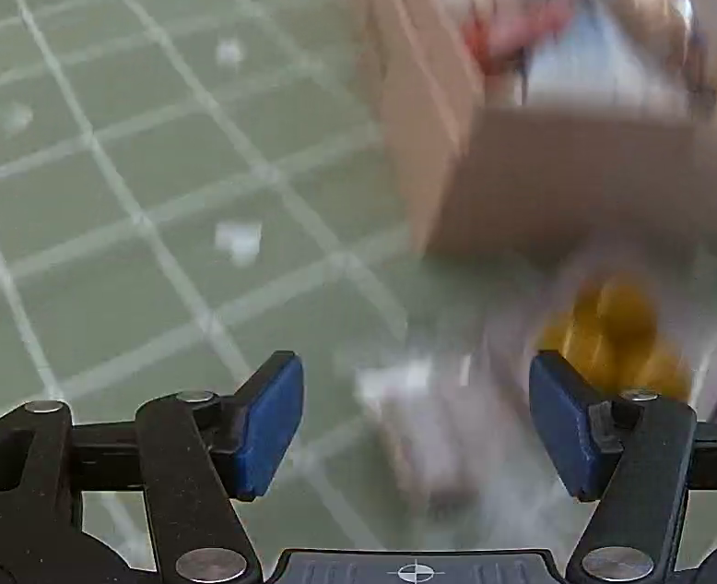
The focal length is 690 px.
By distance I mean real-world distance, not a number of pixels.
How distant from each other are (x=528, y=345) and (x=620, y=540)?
0.480 ft

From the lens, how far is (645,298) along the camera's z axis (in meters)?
0.21

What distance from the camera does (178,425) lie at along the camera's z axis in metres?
0.10

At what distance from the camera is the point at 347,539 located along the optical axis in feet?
0.55

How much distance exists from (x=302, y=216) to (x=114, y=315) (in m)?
0.07

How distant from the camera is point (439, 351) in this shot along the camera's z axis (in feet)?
0.67

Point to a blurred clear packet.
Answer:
(421, 438)

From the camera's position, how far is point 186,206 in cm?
22.5

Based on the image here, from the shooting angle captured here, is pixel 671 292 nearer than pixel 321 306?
No

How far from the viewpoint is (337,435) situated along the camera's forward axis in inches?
7.24

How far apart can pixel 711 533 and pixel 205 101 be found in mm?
235

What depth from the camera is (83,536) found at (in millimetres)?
67

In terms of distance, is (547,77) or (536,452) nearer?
(536,452)

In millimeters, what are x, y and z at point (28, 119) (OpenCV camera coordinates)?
(-128, -62, 238)

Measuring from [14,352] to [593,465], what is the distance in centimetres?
15.7

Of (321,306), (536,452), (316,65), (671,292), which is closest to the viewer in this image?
(536,452)

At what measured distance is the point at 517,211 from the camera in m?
0.21

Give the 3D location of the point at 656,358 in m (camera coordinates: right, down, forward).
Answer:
(0.091, 0.022, 0.200)
